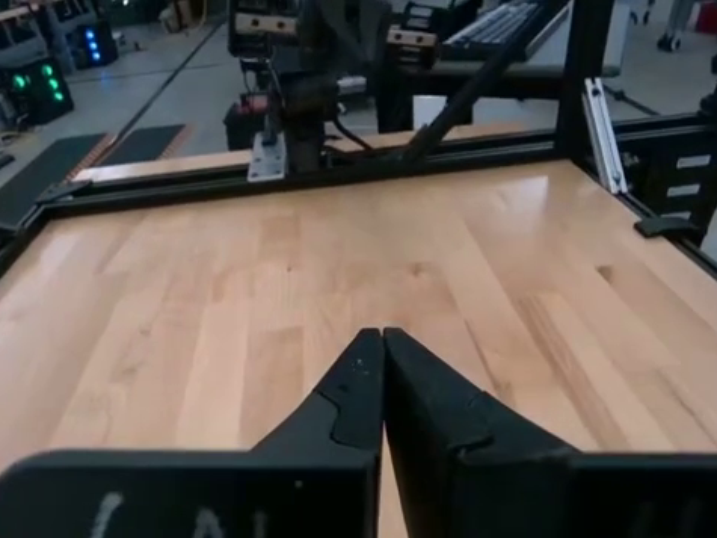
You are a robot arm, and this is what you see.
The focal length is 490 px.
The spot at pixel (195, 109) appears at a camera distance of 377.4 cm.
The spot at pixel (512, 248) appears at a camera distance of 51.4 cm.
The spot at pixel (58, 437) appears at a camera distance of 34.8 cm.
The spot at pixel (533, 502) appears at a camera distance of 3.9 cm.
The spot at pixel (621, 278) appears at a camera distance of 46.1 cm.
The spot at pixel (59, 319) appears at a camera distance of 46.4 cm.
